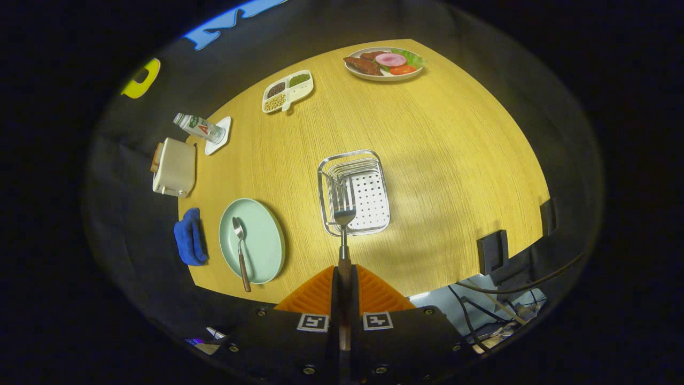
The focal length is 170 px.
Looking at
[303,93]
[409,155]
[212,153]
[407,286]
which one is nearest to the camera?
[407,286]

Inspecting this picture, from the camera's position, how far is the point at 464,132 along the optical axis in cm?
24.1

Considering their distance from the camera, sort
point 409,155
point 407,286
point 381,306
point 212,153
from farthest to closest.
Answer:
point 212,153 > point 409,155 > point 407,286 > point 381,306

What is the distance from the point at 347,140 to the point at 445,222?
9.20 inches

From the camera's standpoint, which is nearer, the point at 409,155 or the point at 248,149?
the point at 409,155

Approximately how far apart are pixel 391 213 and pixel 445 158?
141mm

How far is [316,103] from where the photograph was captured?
1.149 feet

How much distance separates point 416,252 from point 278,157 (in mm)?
337

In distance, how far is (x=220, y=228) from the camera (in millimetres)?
321

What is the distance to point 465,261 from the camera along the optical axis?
0.203 metres

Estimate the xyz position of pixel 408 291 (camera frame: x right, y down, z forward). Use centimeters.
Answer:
(9.8, 17.5, 21.9)

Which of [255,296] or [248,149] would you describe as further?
[248,149]

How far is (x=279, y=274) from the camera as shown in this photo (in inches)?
11.37

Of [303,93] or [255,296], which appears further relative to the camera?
[303,93]

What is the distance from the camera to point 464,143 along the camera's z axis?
0.238 meters

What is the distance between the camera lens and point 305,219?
29.5 centimetres

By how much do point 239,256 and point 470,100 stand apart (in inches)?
25.39

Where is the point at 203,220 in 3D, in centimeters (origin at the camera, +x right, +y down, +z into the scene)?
(-44.6, 9.0, 38.7)

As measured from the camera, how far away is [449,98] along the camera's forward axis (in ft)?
0.849

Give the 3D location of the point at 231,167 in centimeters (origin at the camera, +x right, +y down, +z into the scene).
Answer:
(-31.3, -8.4, 38.4)

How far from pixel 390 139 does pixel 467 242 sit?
0.237 meters

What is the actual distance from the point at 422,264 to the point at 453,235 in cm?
6.9

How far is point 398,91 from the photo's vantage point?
0.973ft
